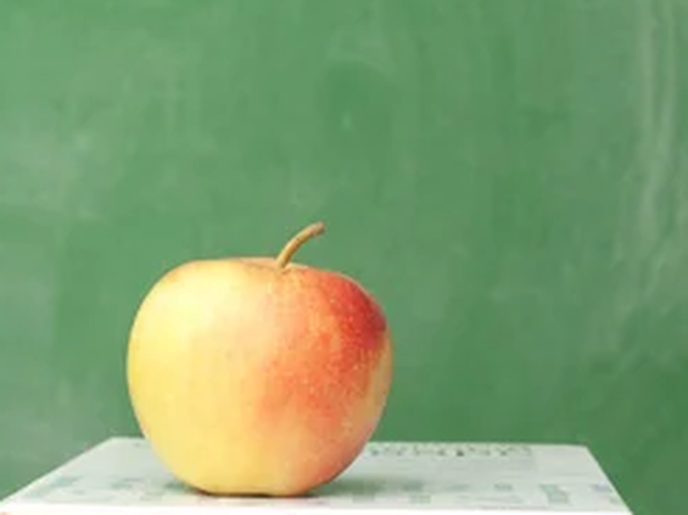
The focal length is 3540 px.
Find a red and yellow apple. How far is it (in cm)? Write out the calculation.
Location: (258, 373)
Edge pixels: (130, 384), (390, 362)
Apparent size = sqrt((390 - 130)^2 + (384 - 362)^2) = 261 px
Physical size: about 7.5 cm
Depth = focal length * physical size / apparent size = 3540 * 7.5 / 261 = 101.7 cm
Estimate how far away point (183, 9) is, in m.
1.35
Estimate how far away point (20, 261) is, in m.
1.36
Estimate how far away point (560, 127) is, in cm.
134.2
